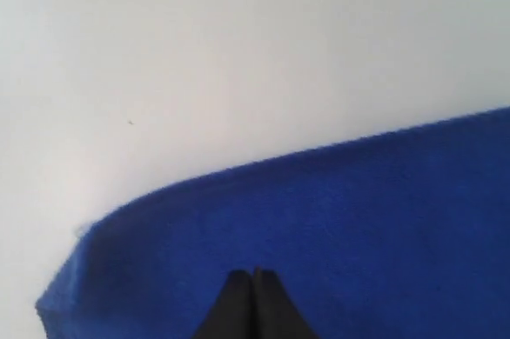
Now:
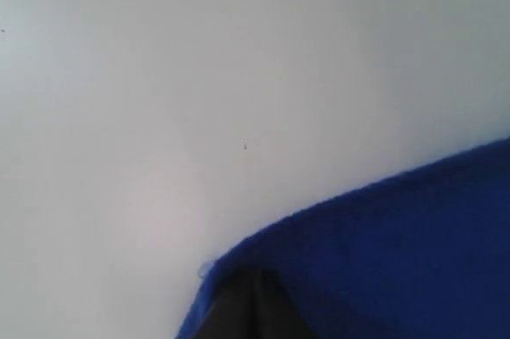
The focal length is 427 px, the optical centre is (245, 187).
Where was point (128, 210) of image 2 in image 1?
[30, 172]
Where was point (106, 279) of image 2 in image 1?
[1, 231]
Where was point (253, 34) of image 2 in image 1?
[162, 36]
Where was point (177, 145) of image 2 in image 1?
[82, 120]
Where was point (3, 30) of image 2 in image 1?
out of view
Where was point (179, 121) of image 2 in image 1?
[87, 99]
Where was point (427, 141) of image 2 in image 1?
[289, 146]
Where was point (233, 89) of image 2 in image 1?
[139, 79]
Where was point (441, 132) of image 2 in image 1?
[300, 141]
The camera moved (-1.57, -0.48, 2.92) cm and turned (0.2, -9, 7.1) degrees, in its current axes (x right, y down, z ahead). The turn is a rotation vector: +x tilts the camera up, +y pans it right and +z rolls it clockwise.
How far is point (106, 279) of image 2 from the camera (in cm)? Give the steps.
Same point in image 1: (1, 231)
Lens distortion: small
Without the rotation = (1, 231) rotated by (-0.2, 9, -7.1) degrees = (90, 253)
Disparity in y = 253 - 279 = -26 px
Pixels from centre = 253 - 187 = 66 px
Depth = (focal length * move down - pixels from centre * move ahead) / disparity = (427 * (-0.48) - 66 * 2.92) / (-26) = (-204.96 - 192.72) / (-26) = -397.68 / (-26) = 15.3 cm
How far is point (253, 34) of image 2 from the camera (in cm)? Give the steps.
Same point in image 1: (162, 36)
Lens distortion: small
Without the rotation = (162, 36) rotated by (-0.2, 9, -7.1) degrees = (213, 48)
Disparity in x = 213 - 253 = -40 px
Pixels from centre = 213 - 245 = -32 px
Depth = (focal length * move right - pixels from centre * move ahead) / disparity = (427 * (-1.57) - (-32) * 2.92) / (-40) = (-670.39 - (-93.44)) / (-40) = -576.95 / (-40) = 14.4 cm
